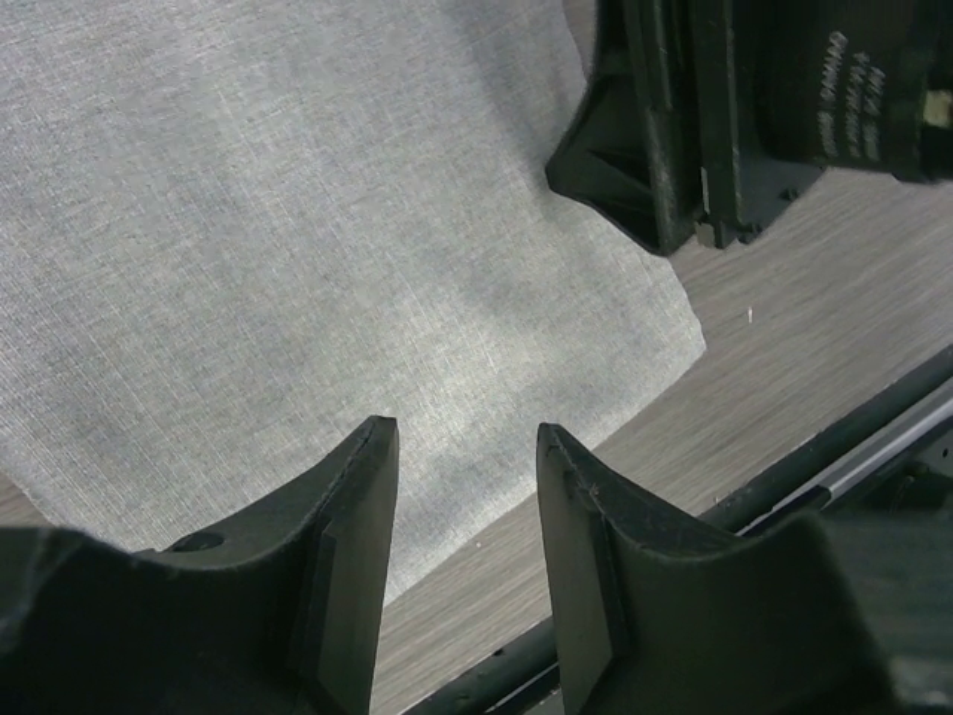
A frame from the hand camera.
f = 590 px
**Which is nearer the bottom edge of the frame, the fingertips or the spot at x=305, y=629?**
the spot at x=305, y=629

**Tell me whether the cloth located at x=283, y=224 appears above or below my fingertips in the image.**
above

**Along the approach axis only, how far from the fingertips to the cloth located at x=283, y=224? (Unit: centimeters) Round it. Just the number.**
9

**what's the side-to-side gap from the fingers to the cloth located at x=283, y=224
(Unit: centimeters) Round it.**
7 left

